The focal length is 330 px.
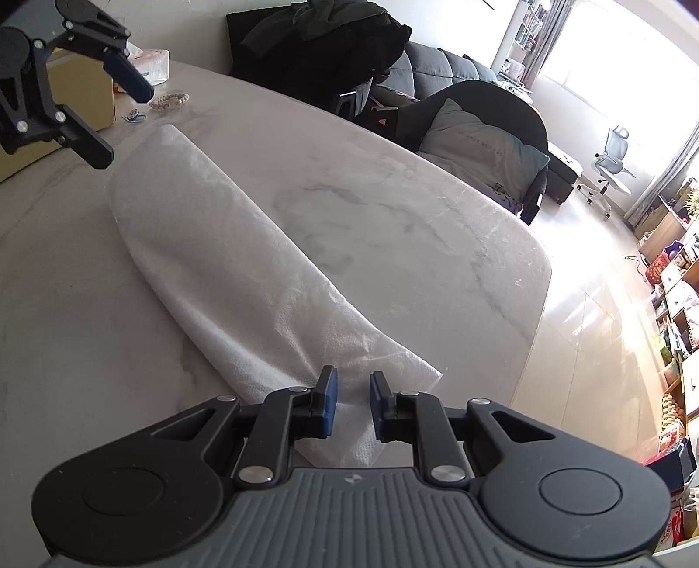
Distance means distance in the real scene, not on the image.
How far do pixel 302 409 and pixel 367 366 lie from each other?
0.220 ft

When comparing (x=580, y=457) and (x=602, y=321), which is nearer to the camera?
(x=580, y=457)

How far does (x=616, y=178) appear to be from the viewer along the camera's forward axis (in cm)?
273.8

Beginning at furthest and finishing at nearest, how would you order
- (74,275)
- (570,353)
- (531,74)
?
(531,74), (570,353), (74,275)

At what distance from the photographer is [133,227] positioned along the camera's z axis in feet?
0.596

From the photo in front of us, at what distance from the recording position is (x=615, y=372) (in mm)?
1429

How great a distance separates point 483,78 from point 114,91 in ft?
9.797

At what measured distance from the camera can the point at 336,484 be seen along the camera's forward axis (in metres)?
0.054

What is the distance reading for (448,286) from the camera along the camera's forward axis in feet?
0.811

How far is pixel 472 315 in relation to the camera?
23.5 centimetres

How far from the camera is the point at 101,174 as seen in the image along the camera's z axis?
240 mm

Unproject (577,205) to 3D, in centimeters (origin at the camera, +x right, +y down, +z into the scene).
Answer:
(248.1, -106.6, 285.9)

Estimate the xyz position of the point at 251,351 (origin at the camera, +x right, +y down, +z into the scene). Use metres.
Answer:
(-0.055, 0.027, 0.170)

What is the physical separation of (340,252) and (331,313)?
0.254 ft

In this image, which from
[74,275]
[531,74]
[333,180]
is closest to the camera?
[74,275]

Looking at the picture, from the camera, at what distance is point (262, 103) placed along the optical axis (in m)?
0.411

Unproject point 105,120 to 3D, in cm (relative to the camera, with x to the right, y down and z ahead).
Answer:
(-32.3, -23.8, 28.5)

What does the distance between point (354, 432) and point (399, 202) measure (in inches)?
9.15

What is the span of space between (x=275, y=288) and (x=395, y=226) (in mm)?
140

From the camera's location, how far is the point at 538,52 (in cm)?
282.3

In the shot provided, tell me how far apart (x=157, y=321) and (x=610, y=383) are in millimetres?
2026

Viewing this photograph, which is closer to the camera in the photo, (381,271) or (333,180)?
(381,271)

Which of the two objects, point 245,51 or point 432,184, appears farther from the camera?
point 245,51
